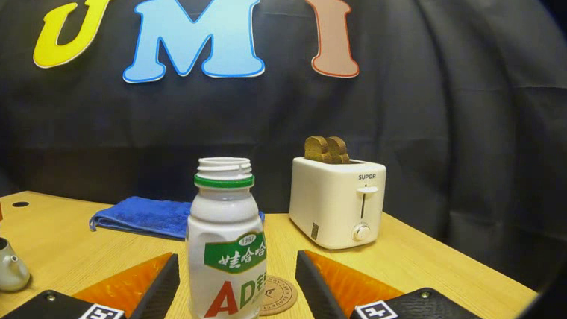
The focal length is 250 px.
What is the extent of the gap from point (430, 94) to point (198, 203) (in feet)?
2.433

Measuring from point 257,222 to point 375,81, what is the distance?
0.622m

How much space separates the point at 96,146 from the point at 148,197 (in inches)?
8.16

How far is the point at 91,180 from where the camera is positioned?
473 mm

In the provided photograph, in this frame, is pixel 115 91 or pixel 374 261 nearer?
pixel 374 261

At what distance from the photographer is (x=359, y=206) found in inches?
14.46

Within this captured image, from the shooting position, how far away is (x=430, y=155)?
2.029 feet

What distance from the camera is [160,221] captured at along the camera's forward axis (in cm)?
39.3

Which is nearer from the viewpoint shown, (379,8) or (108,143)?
(108,143)

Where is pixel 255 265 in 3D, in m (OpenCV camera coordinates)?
(-0.015, 0.080, 0.142)

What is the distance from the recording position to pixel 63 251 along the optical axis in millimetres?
226

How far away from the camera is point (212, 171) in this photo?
13.8 cm

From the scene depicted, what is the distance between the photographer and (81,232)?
30.6cm

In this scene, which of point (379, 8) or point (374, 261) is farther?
point (379, 8)

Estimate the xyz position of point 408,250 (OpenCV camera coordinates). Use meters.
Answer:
(0.240, 0.185, 0.367)

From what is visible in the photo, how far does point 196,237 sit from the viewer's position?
13.2 centimetres

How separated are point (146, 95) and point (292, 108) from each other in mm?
354

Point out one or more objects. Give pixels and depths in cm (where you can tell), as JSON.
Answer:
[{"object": "water bottle", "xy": [224, 253]}, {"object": "desk", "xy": [69, 238], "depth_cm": 27.2}, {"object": "teapot", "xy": [2, 264]}, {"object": "coaster", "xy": [278, 295], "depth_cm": 25.0}]
